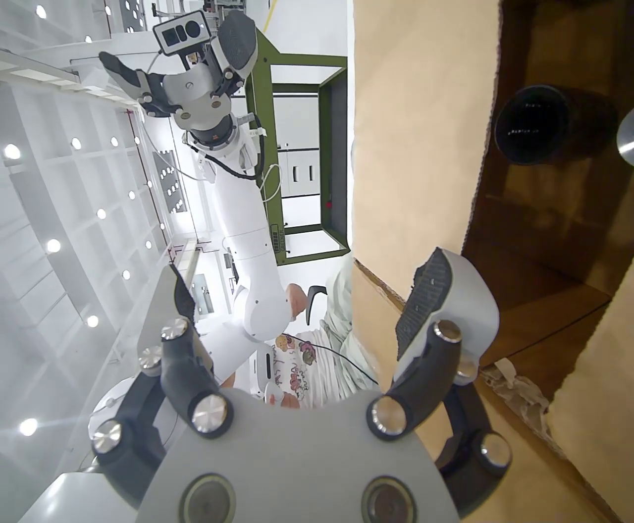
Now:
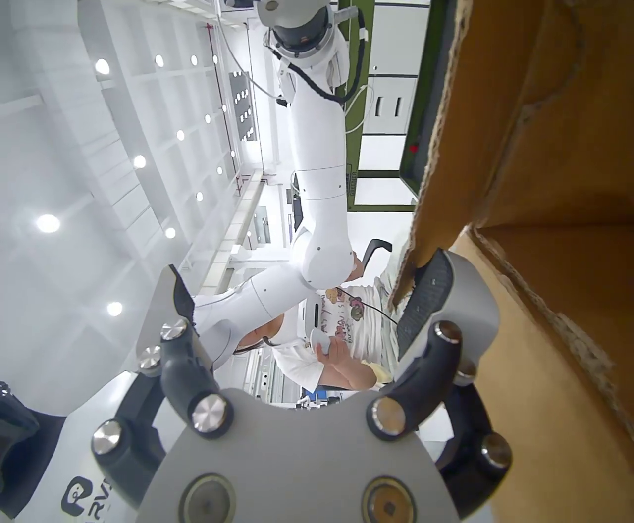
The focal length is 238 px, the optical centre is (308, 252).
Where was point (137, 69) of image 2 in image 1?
[51, 152]
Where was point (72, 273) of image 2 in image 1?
out of view
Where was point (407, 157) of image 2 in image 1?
[325, 212]
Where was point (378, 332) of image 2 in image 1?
[332, 371]
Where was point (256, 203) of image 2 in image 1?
[192, 272]
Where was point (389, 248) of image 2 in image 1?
[325, 292]
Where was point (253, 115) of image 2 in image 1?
[181, 188]
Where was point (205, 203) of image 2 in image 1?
[134, 281]
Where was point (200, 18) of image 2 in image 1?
[119, 104]
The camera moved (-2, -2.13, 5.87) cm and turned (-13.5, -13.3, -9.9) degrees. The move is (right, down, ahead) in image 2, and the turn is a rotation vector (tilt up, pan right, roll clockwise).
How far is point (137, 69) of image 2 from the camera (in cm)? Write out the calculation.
In image 1: (51, 152)
Lens distortion: too large to triangulate
Estimated depth ≈ 423.3 cm
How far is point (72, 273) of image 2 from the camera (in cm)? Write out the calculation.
In image 1: out of view, so can't triangulate
Estimated depth ≈ 315.6 cm
